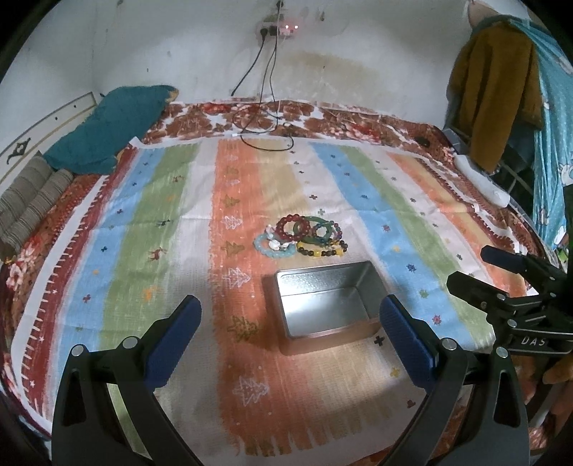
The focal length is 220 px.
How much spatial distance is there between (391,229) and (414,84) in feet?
3.59

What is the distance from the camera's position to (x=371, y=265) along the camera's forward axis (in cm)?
29.5

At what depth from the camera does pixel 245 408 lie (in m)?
0.19

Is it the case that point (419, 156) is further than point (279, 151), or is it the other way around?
point (419, 156)

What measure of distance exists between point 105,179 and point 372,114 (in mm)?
1243

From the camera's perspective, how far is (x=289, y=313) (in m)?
0.29

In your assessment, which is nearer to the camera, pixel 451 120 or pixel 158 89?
pixel 158 89

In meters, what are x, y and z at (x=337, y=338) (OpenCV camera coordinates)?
(0.057, 0.122, 0.240)

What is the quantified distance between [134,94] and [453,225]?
1310mm

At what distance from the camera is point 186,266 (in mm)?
321

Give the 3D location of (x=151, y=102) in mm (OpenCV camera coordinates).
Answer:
(-597, -575, 678)

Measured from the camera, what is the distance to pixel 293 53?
2.520ft

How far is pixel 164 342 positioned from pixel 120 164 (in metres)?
0.69

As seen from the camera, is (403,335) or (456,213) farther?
(456,213)

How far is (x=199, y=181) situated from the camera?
49.0cm

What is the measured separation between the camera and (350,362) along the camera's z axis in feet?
0.82

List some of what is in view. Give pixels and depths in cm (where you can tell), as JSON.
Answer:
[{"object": "striped cloth", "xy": [161, 215], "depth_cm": 39.6}, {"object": "tin", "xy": [324, 307], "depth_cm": 31.0}, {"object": "bracelets", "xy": [298, 235]}]

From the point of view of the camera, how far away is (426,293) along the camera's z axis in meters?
0.34
